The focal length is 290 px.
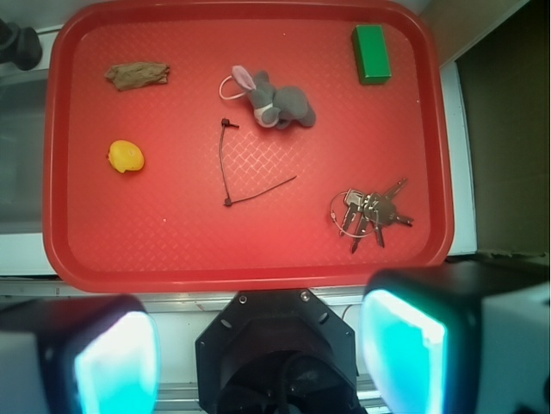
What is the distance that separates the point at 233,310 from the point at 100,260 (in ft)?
0.474

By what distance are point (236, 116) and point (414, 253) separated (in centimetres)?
24.0

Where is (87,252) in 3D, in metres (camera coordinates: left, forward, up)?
(0.177, 0.281, -0.042)

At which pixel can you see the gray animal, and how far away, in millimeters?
(275, 102), 259 millimeters

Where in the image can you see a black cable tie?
(228,203)

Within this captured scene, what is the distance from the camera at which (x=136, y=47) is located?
0.966 ft

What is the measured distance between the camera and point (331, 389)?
198 millimetres

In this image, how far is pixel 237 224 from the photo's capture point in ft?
0.957

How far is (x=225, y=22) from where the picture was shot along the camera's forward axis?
0.302 metres

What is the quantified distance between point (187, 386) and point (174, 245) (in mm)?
148

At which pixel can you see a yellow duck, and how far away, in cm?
(125, 157), 27.2 cm

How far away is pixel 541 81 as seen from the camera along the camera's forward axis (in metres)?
0.219

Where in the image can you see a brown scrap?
(138,75)

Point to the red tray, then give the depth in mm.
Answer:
(65, 155), 283 mm

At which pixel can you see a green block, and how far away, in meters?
[370, 53], 0.297 meters

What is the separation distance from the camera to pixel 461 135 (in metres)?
0.326

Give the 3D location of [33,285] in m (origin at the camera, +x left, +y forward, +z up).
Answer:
(0.245, 0.285, -0.079)

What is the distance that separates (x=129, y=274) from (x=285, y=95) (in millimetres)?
230

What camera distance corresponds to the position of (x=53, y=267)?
0.883ft

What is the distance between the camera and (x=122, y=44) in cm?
29.4
